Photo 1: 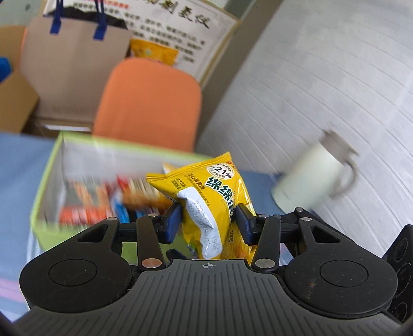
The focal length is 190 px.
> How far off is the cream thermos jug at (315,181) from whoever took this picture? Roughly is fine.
46 centimeters
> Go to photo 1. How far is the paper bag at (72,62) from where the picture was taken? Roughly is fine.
48 centimeters
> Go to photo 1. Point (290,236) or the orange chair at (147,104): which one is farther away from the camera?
the orange chair at (147,104)
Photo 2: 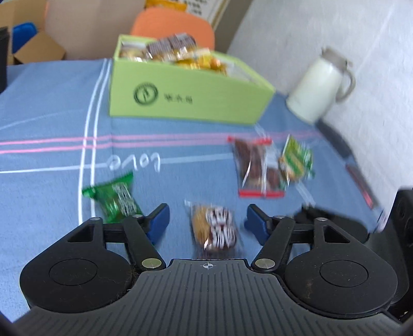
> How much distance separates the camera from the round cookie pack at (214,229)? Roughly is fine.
16 centimeters
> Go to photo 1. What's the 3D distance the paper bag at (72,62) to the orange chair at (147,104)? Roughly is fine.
34 centimeters
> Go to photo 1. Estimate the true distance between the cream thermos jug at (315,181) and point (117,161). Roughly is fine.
47 centimeters
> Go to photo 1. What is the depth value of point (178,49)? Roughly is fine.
82 centimeters
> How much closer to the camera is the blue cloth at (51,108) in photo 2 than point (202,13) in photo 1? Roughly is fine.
49 centimeters
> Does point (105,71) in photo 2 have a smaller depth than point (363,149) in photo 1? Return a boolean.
true
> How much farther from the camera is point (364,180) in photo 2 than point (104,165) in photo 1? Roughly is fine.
17 centimeters
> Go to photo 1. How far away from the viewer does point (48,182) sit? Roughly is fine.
17 centimeters
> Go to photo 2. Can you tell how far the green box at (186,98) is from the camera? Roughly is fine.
28 centimeters
